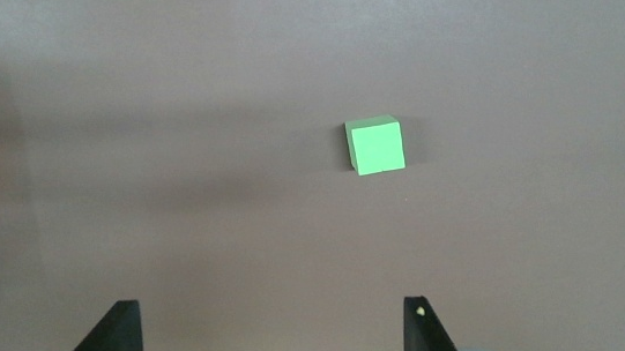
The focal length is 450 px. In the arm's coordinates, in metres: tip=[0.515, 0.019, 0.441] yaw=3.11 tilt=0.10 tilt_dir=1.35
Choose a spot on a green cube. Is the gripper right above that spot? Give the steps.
Green cube: at (373, 139)
Spot straight below the gripper: (297, 116)
Gap right in the image ~ 0.094 m
Gap up in the image ~ -0.020 m
Image right, in the arm's axes = (cos(yaw), sin(yaw)) = (cos(3.11), sin(3.11)) = (-1.000, 0.032)
Image up, in the arm's axes = (-sin(yaw), cos(yaw)) = (-0.032, -1.000)
Move = gap right * image right + gap up * image up = 0.094 * (-1.000, 0.032) + (-0.020) * (-0.032, -1.000) = (-0.093, 0.023) m
New position = tip + move = (0.515, 0.019) + (-0.093, 0.023) = (0.422, 0.042) m
Distance to move = sqrt((-0.093)**2 + 0.023**2) = 0.096 m
Lined up (within 0.02 m)? 0.096 >= 0.02, so no
